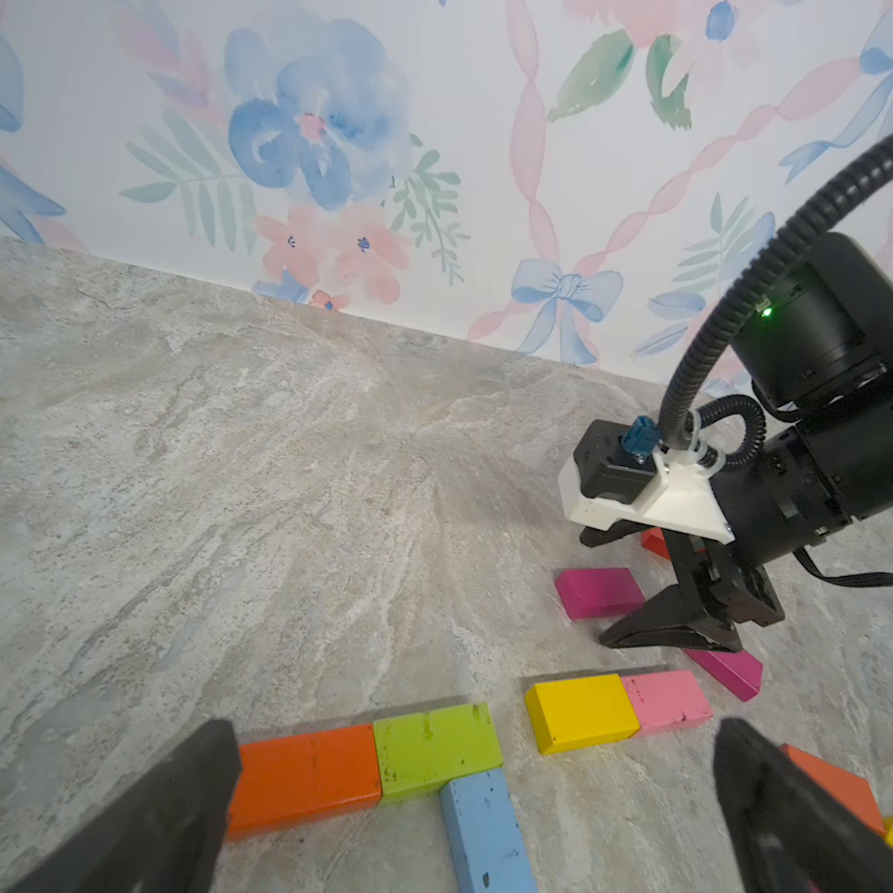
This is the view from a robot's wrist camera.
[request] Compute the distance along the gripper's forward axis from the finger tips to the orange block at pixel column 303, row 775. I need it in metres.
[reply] That'd be 0.063 m.
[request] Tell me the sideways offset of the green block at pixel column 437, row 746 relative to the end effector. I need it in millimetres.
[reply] My estimate is 18 mm left.
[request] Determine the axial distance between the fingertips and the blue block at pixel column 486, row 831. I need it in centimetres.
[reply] Still 5.9 cm.
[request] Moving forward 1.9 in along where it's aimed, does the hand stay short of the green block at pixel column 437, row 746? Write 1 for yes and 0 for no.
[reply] 1
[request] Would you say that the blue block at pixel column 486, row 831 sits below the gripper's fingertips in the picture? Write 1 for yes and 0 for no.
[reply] 1.
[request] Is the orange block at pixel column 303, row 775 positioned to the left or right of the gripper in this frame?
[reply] Left.
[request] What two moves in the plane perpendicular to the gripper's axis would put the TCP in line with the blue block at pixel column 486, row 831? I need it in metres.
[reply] Go 0.003 m right and 0.142 m down.
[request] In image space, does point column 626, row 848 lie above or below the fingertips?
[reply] In the camera image, point column 626, row 848 is below the fingertips.
